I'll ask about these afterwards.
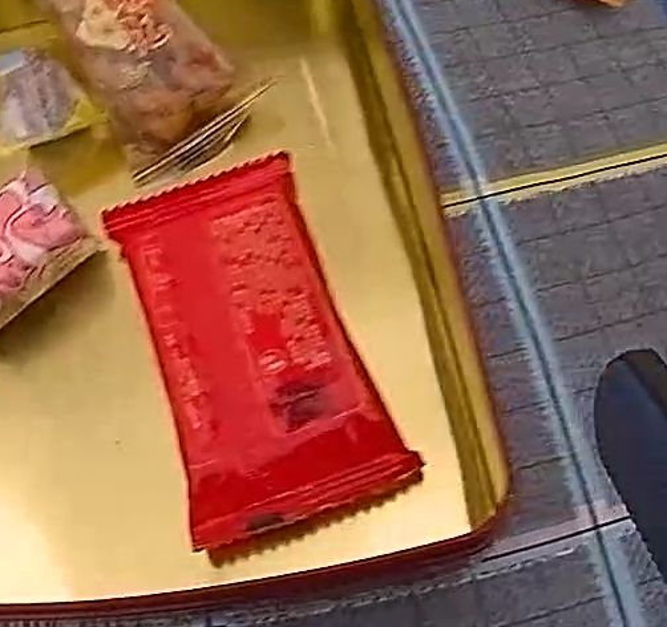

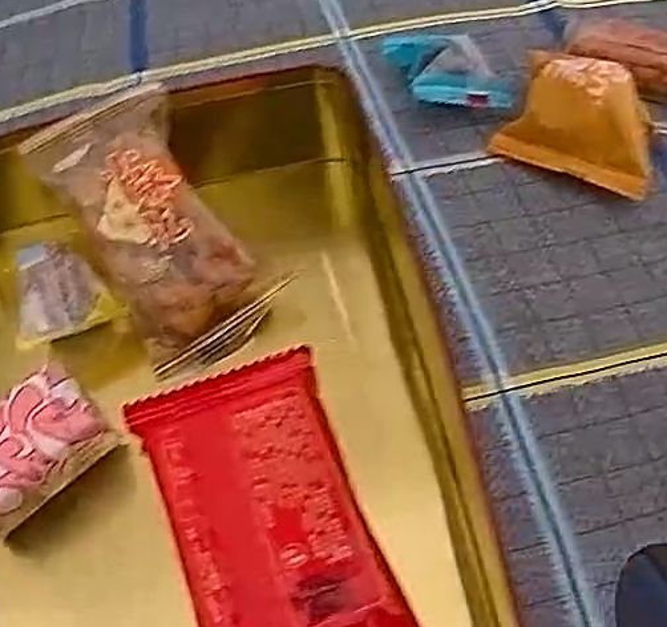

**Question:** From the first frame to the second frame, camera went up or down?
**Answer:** Up

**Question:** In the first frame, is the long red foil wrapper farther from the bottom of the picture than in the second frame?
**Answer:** Yes

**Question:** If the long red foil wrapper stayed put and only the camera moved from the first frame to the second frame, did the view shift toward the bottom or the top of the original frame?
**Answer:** The top

